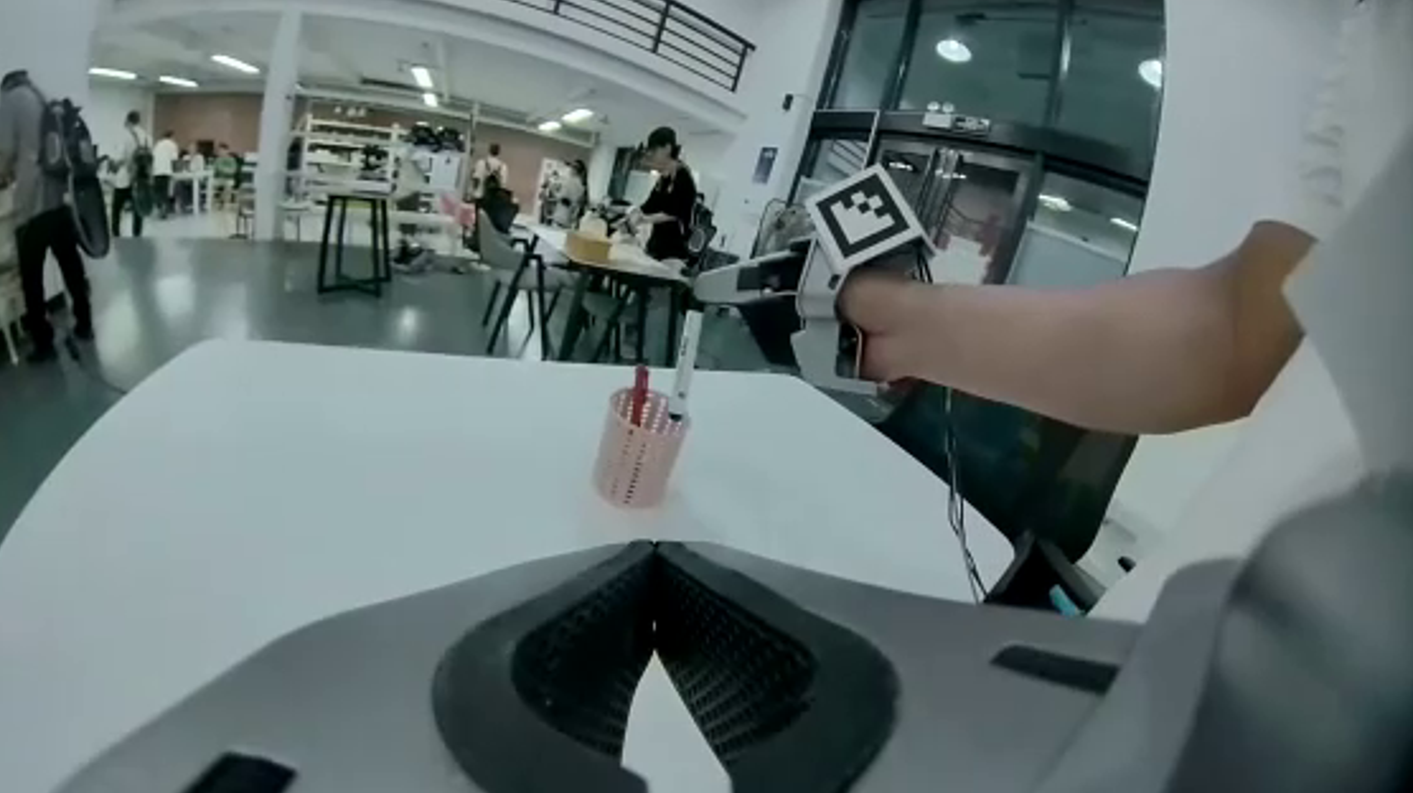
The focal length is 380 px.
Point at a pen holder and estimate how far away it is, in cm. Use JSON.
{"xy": [634, 466], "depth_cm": 35.5}
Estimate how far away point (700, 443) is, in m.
0.53
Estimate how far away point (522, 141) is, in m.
5.75
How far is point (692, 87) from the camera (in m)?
4.25
